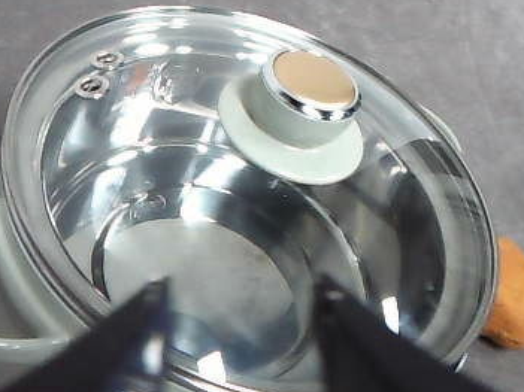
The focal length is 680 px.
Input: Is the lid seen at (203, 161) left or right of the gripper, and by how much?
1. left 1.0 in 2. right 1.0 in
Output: 1.
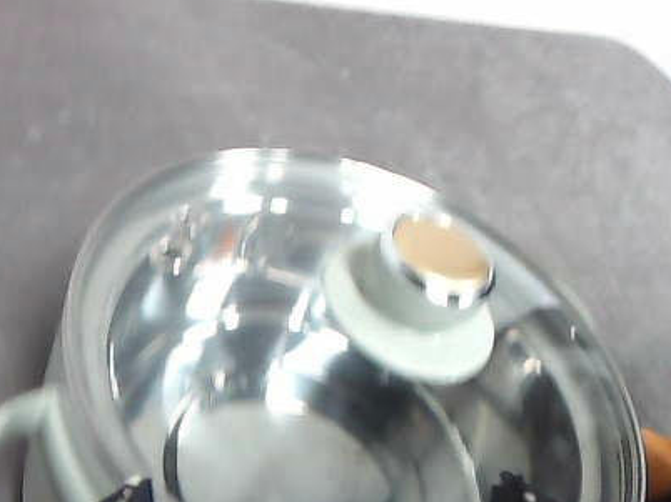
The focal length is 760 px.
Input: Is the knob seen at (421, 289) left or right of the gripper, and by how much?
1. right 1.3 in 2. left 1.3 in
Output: 1.
